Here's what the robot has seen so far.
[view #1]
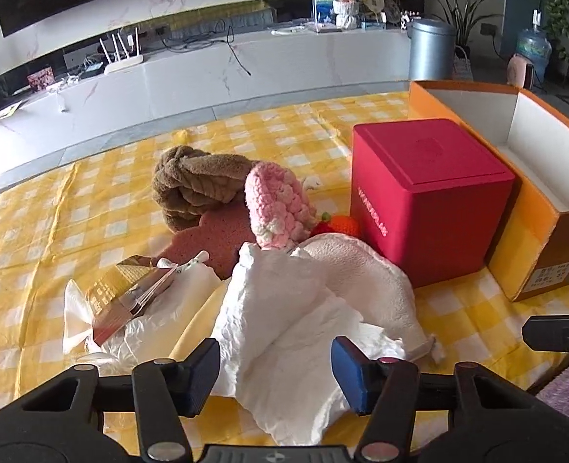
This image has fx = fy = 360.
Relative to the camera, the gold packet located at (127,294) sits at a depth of 0.26m.
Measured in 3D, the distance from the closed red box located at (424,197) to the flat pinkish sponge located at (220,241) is 0.19m.
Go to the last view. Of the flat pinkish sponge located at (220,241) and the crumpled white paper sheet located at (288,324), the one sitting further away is the flat pinkish sponge.
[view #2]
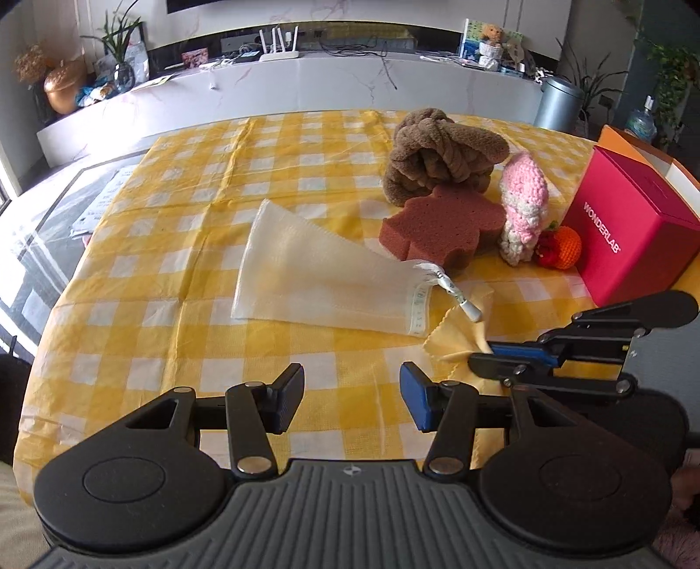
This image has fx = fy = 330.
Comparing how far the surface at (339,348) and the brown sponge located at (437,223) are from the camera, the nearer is the surface at (339,348).
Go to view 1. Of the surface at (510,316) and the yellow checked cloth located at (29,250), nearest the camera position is the surface at (510,316).
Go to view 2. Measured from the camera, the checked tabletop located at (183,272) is 0.26m away.
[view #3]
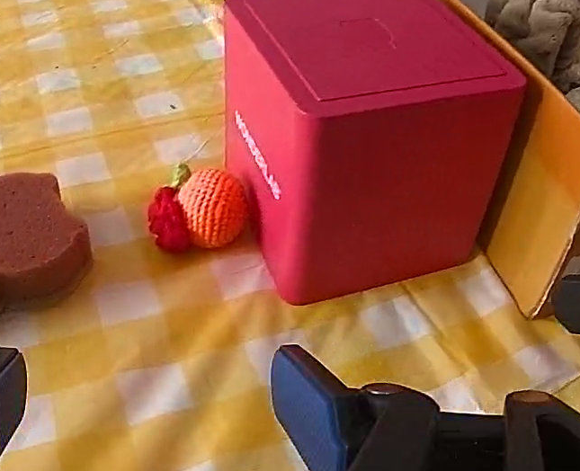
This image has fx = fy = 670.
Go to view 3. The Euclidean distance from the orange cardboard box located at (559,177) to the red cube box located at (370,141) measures 0.10m.
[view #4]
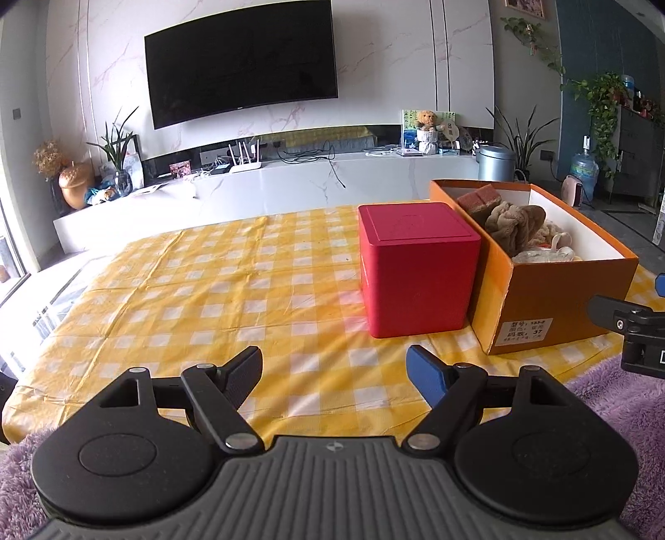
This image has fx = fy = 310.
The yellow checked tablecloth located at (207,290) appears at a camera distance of 0.45m.
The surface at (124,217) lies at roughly 1.70m from the camera.
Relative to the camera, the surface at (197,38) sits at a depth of 1.32m.
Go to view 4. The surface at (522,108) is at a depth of 1.82m.
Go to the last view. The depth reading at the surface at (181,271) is 0.51m.
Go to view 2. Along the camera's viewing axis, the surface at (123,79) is 1.15m out.
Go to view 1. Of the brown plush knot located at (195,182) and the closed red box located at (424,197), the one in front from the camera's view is the closed red box.
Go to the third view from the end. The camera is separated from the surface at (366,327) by 0.23m.
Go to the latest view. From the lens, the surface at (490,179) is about 1.66m away.
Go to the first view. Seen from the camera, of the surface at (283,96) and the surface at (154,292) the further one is the surface at (283,96).
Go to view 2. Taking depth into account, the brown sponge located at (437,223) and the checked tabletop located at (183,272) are 0.22m apart.
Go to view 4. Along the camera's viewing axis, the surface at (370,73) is 1.67m out.
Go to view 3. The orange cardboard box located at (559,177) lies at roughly 0.30m from the camera.
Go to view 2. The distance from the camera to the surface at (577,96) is 1.22m.
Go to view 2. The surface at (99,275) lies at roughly 0.26m from the camera.
